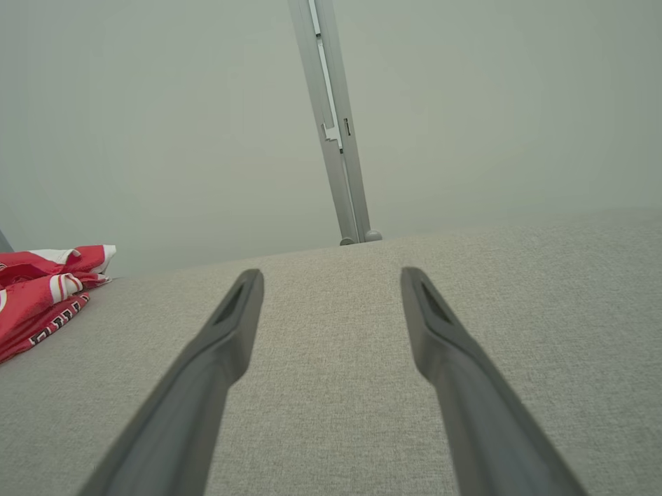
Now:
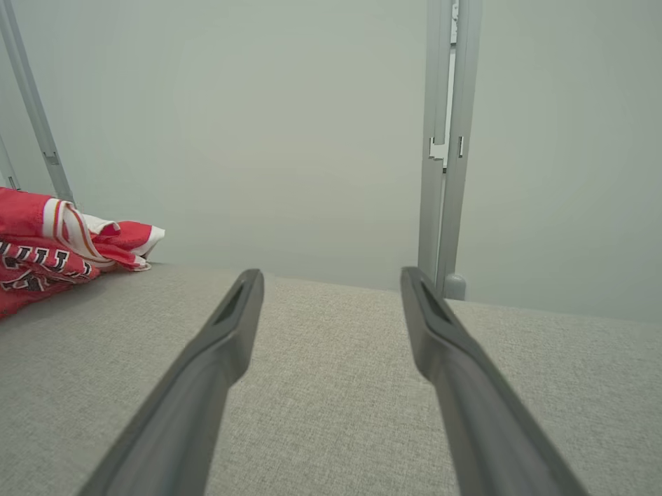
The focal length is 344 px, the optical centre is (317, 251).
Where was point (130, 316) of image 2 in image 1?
[110, 316]
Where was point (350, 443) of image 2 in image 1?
[289, 336]
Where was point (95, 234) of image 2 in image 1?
[62, 265]
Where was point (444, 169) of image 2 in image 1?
[341, 150]
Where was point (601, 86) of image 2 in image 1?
[432, 62]
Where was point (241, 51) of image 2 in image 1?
[147, 81]
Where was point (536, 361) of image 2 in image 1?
[407, 263]
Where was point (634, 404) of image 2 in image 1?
[464, 270]
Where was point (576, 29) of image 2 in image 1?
[404, 22]
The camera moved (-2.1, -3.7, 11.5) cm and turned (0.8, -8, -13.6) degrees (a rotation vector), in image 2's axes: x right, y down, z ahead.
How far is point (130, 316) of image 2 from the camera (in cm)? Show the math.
Same point in image 1: (110, 316)
Lens distortion: small
With the camera's turn undone = (110, 316) rotated by (-0.8, 8, 13.6) degrees = (161, 275)
Disparity in y = 275 - 316 = -41 px
Pixels from centre = 275 - 251 = 24 px
Depth = (focal length * move down - pixels from centre * move ahead) / disparity = (344 * (-3.7) - 24 * 11.5) / (-41) = (-1272.8 - 276) / (-41) = -1548.8 / (-41) = 37.8 cm
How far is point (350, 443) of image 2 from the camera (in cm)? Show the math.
Same point in image 1: (289, 336)
Lens distortion: small
With the camera's turn undone = (289, 336) rotated by (-0.8, 8, 13.6) degrees = (317, 337)
Disparity in y = 337 - 443 = -106 px
Pixels from centre = 337 - 251 = 86 px
Depth = (focal length * move down - pixels from centre * move ahead) / disparity = (344 * (-3.7) - 86 * 11.5) / (-106) = (-1272.8 - 989) / (-106) = -2261.8 / (-106) = 21.3 cm
